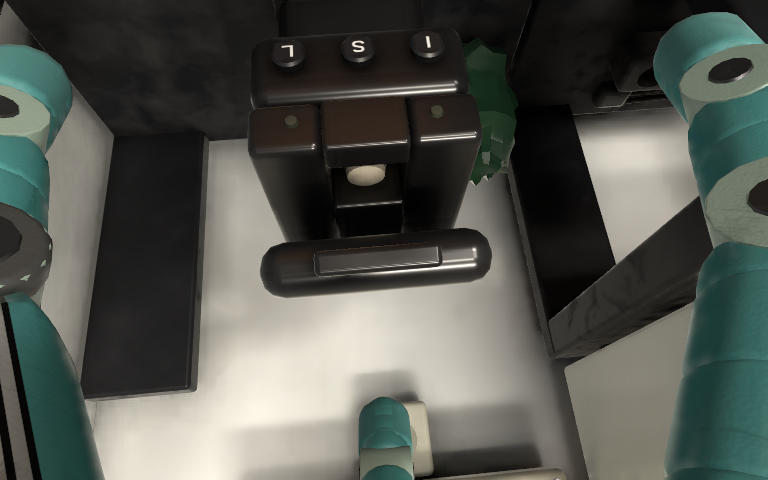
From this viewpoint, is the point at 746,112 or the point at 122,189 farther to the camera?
the point at 122,189

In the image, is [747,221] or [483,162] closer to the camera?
[747,221]

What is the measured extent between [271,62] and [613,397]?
38.3 centimetres

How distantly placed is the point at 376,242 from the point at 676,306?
10.45 inches

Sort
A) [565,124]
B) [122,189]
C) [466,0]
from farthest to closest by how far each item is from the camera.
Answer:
[565,124] > [122,189] > [466,0]

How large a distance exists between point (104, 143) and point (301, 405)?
0.409m

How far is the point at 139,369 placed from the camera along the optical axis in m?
0.542

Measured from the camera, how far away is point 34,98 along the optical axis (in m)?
0.094

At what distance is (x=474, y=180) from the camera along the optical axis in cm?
55.3

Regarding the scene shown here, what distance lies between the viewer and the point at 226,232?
670mm

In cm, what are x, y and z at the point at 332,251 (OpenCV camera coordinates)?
(-2.4, 0.5, 23.7)

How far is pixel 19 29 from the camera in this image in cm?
51.6

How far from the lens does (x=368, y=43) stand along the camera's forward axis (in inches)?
11.51

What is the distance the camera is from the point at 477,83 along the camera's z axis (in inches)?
20.45

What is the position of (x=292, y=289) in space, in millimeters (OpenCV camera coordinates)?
(-46, 25, 260)

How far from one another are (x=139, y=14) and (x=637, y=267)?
495 mm

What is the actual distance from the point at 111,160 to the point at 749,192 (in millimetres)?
703

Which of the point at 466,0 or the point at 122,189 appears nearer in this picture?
the point at 466,0

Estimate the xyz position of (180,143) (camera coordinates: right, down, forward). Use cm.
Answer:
(-26.0, -12.3, 65.5)

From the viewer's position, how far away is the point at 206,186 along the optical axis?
656 mm

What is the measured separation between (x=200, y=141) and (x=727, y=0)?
0.569 meters

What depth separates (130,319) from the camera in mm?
563

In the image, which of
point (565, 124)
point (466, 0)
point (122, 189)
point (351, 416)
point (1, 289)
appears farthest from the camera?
point (565, 124)
